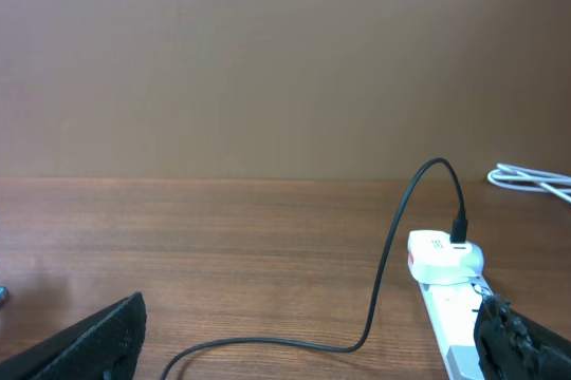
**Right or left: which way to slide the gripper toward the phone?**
Left.

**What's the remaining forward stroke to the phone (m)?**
0.206 m.

